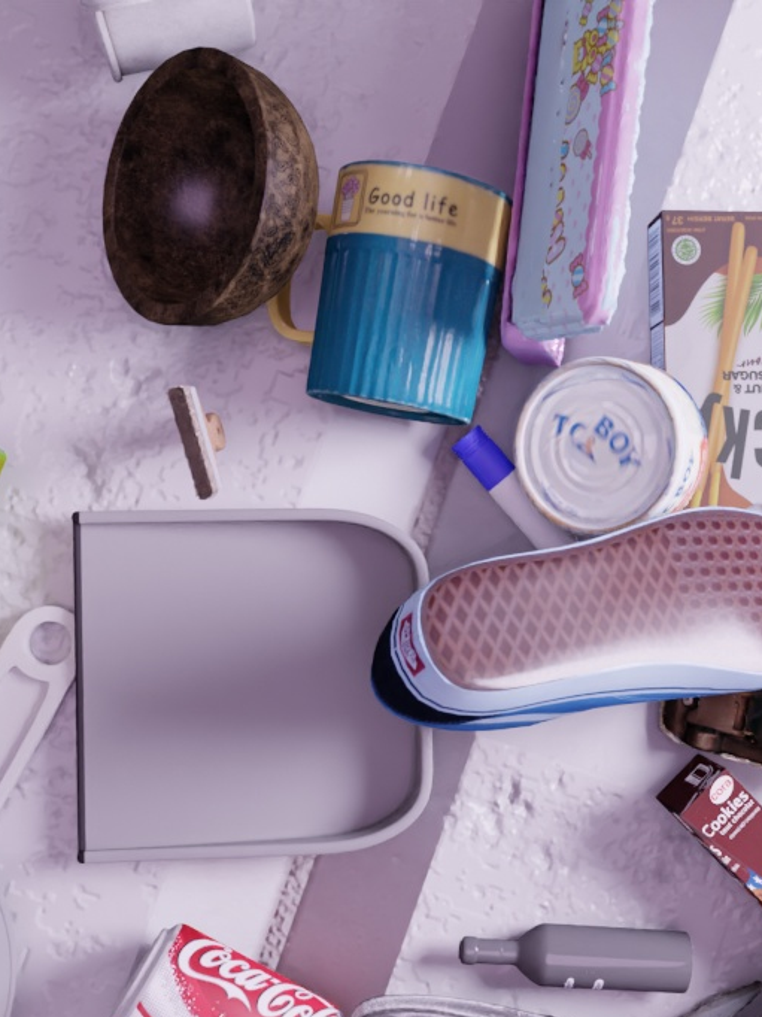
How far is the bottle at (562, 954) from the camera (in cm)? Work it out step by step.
Edges: (458, 951), (693, 963)
Actual span across the line of sight ~ 11.5 cm
Apparent span = sqrt((693 - 458)**2 + (963 - 951)**2) = 235 px
Focal length ~ 1370 px
Depth = focal length * actual span / apparent span = 1370 * 11.5 / 235 = 67.0 cm
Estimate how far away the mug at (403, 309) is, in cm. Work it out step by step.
Edges: (411, 164), (361, 411)
Actual span across the line of sight ~ 11.9 cm
Apparent span = sqrt((411 - 361)**2 + (411 - 164)**2) = 252 px
Depth = focal length * actual span / apparent span = 1370 * 11.9 / 252 = 64.7 cm
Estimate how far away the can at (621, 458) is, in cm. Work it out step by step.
Edges: (513, 447), (704, 447)
Actual span across the line of sight ~ 9.1 cm
Apparent span = 704 - 513 = 191 px
Depth = focal length * actual span / apparent span = 1370 * 9.1 / 191 = 65.3 cm
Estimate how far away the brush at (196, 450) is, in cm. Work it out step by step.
Edges: (182, 385), (214, 497)
Actual span across the line of sight ~ 5.0 cm
Apparent span = sqrt((214 - 182)**2 + (497 - 385)**2) = 116 px
Depth = focal length * actual span / apparent span = 1370 * 5.0 / 116 = 59.1 cm
